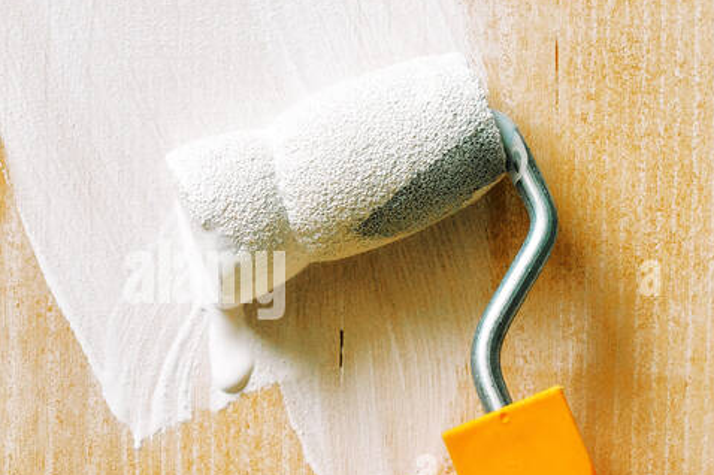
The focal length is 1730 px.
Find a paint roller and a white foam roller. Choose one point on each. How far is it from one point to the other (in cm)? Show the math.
Paint roller: pixel (393, 196), depth ≈ 36.7 cm
White foam roller: pixel (345, 165), depth ≈ 36.7 cm
Gap in the image plane ≈ 1.2 cm
Depth gap = 36.7 - 36.7 = 0.0 cm
Straight-line distance = √(gap in the image plane² + depth gap²) = √(1.2² + 0.0²) = 1.2 cm
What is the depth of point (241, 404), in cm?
39.7
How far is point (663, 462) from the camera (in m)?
0.394
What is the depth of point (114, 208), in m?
0.393
